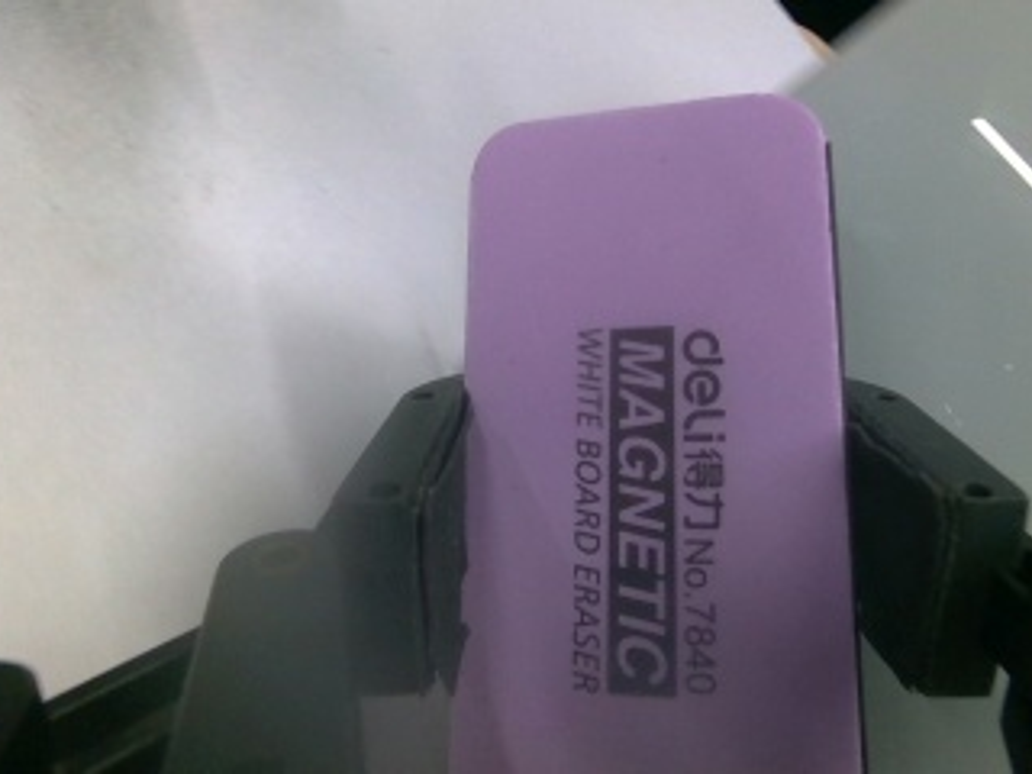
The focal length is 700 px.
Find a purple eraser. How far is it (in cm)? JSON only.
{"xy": [662, 662], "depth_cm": 7.5}
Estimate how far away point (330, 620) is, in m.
0.057
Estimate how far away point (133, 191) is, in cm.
14.6
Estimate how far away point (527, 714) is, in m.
0.077
